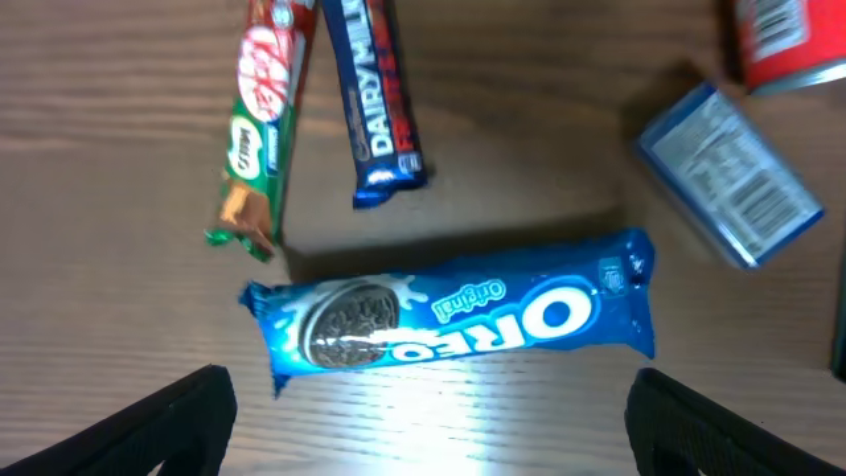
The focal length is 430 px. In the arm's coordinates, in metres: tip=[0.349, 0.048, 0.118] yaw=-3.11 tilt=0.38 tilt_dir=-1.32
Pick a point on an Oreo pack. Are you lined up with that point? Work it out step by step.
Oreo pack: at (455, 317)
Spot straight below the gripper: (442, 300)
Gap right in the image ≈ 0.006 m
Gap up in the image ≈ -0.007 m
Image right, in the arm's axes = (cos(yaw), sin(yaw)) = (cos(-3.11), sin(-3.11)) = (-1.000, -0.032)
Image up, in the arm's axes = (-sin(yaw), cos(yaw)) = (0.032, -1.000)
Move = gap right × image right + gap up × image up = 0.006 × (-1.000, -0.032) + (-0.007) × (0.032, -1.000) = (-0.006, 0.007) m
Goal = tip + move = (0.349, 0.048) + (-0.006, 0.007) = (0.343, 0.055) m
Distance to move = √((-0.006)² + 0.007²) = 0.009 m
Lined up (within 0.02 m)? 0.009 < 0.02, so yes
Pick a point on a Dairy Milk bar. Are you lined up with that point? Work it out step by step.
Dairy Milk bar: at (384, 98)
Spot straight below the gripper: (442, 300)
Gap right in the image ≈ -0.028 m
Gap up in the image ≈ 0.089 m
Image right, in the arm's axes = (cos(yaw), sin(yaw)) = (cos(-3.11), sin(-3.11)) = (-1.000, -0.032)
Image up, in the arm's axes = (-sin(yaw), cos(yaw)) = (0.032, -1.000)
Move = gap right × image right + gap up × image up = -0.028 × (-1.000, -0.032) + 0.089 × (0.032, -1.000) = (0.031, -0.088) m
Goal = tip + move = (0.349, 0.048) + (0.031, -0.088) = (0.380, -0.040) m
Distance to move = √(0.031² + (-0.088)²) = 0.093 m
Lined up (within 0.02 m)? 0.093 ≥ 0.02, so no
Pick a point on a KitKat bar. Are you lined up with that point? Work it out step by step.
KitKat bar: at (262, 119)
Spot straight below the gripper: (442, 300)
Gap right in the image ≈ -0.087 m
Gap up in the image ≈ 0.080 m
Image right, in the arm's axes = (cos(yaw), sin(yaw)) = (cos(-3.11), sin(-3.11)) = (-1.000, -0.032)
Image up, in the arm's axes = (-sin(yaw), cos(yaw)) = (0.032, -1.000)
Move = gap right × image right + gap up × image up = -0.087 × (-1.000, -0.032) + 0.080 × (0.032, -1.000) = (0.090, -0.077) m
Goal = tip + move = (0.349, 0.048) + (0.090, -0.077) = (0.439, -0.029) m
Distance to move = √(0.090² + (-0.077)²) = 0.118 m
Lined up (within 0.02 m)? 0.118 ≥ 0.02, so no
